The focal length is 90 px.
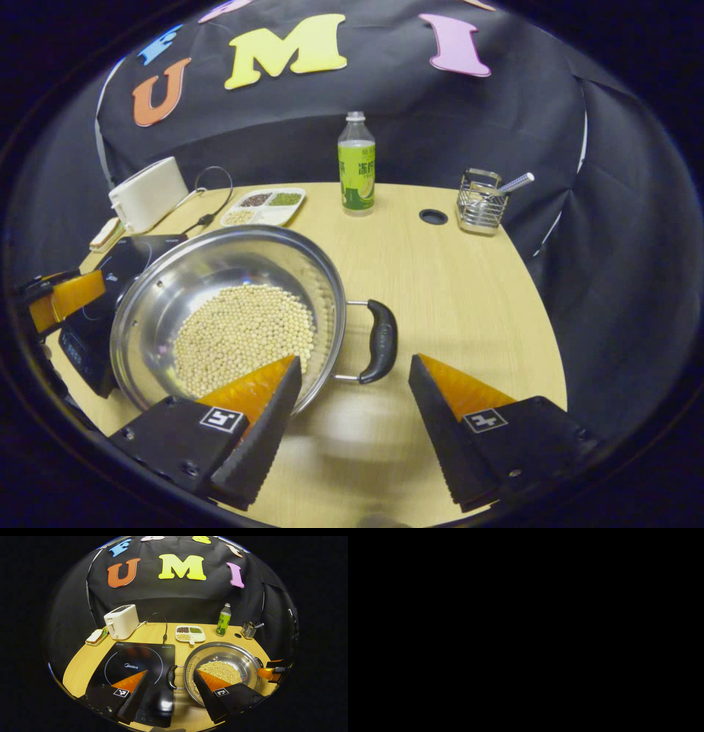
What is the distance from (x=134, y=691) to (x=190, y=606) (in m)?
0.62

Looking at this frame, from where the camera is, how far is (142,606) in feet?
1.91

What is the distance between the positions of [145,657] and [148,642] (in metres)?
0.15

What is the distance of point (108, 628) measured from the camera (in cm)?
36.2

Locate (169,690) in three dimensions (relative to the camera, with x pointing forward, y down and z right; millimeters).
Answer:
(171, 151, -8)

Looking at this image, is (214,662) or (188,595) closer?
(214,662)

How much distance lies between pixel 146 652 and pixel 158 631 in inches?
9.20

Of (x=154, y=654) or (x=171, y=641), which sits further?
(x=171, y=641)

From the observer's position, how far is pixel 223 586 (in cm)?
47.5

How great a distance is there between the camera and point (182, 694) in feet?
0.62

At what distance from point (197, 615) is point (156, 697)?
623 millimetres

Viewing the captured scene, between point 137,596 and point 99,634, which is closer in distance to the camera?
point 99,634

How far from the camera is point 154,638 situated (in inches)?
17.44

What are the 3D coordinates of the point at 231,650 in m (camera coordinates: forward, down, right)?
(0.266, 0.065, 0.215)

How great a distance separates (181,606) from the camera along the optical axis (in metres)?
0.59

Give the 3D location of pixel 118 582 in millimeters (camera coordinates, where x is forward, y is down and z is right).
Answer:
(445, -465, -421)

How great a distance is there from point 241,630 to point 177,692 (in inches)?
24.93

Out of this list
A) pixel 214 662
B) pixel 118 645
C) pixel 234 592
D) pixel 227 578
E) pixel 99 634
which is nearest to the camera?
pixel 214 662

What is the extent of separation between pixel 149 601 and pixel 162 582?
177mm

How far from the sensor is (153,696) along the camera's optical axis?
153 millimetres

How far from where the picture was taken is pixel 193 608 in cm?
59.6

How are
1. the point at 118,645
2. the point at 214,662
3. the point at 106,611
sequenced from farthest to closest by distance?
the point at 106,611 → the point at 118,645 → the point at 214,662

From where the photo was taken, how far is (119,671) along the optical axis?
198mm
